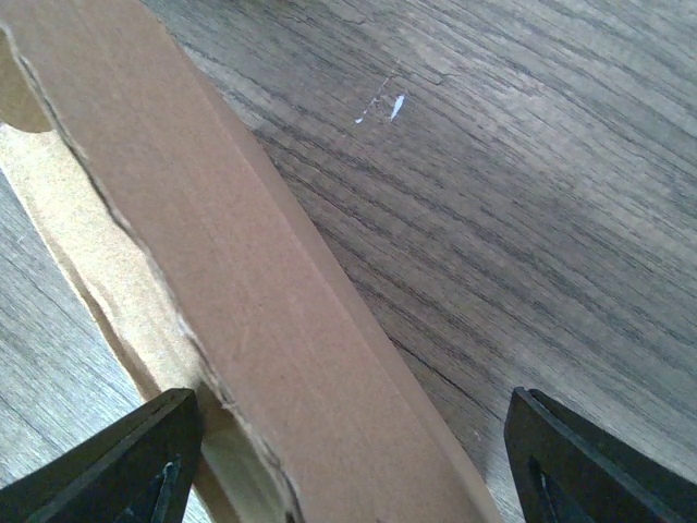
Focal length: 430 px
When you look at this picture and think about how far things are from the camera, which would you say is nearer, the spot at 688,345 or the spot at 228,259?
spot at 228,259
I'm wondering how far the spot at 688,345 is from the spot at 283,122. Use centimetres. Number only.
19.2
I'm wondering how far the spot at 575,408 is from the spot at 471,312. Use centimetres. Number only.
5.7
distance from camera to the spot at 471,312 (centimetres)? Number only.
17.8
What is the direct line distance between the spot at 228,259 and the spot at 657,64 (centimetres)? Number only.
19.3
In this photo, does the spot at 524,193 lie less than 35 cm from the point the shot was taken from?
yes
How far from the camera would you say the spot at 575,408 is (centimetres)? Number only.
17.1
